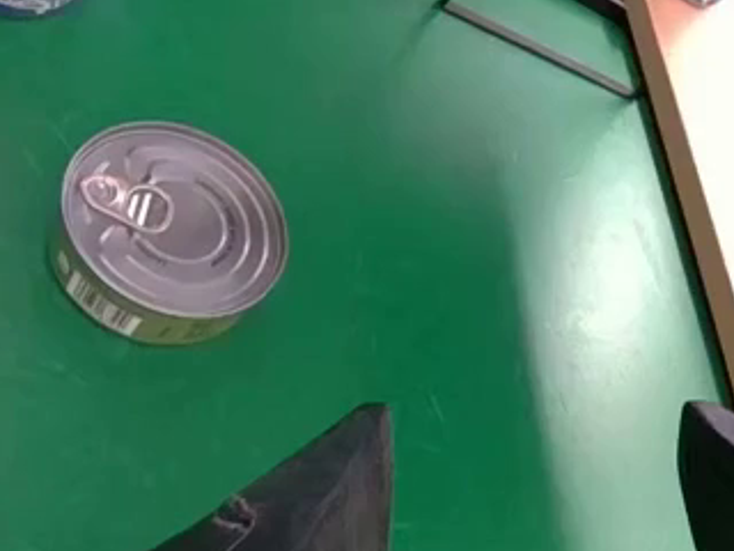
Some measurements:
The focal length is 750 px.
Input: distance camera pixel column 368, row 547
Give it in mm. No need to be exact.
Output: About 86 mm
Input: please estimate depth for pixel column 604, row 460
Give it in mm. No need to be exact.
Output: About 405 mm
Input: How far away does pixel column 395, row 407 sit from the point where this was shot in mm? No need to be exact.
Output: About 352 mm
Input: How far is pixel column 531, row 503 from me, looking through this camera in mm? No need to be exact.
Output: About 365 mm
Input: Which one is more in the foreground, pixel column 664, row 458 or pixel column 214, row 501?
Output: Pixel column 214, row 501
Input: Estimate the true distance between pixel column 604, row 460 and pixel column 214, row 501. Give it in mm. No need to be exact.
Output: About 224 mm
